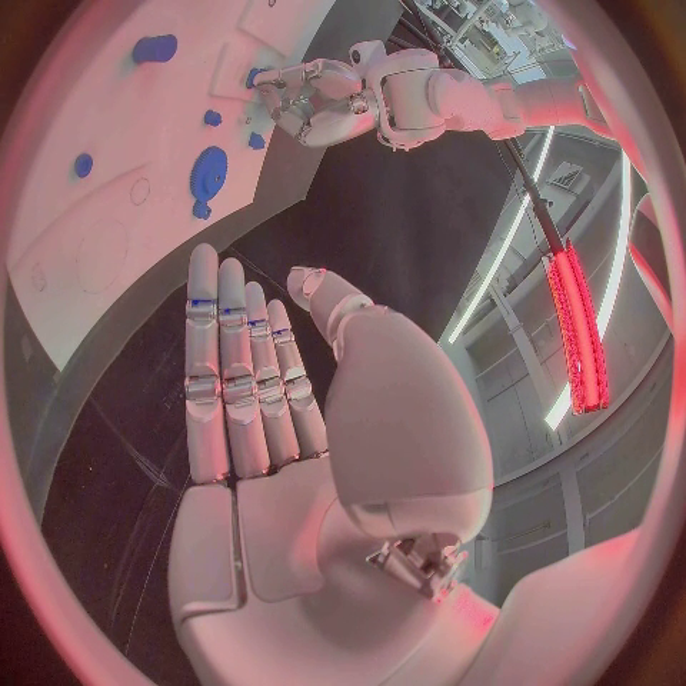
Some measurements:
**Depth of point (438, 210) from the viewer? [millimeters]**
911 millimeters.

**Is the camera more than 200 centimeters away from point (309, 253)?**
No.

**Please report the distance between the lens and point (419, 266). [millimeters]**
1035 millimeters.

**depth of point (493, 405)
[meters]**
2.156 meters.

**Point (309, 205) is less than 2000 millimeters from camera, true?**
Yes.

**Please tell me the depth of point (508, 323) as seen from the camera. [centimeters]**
180.3 centimeters.

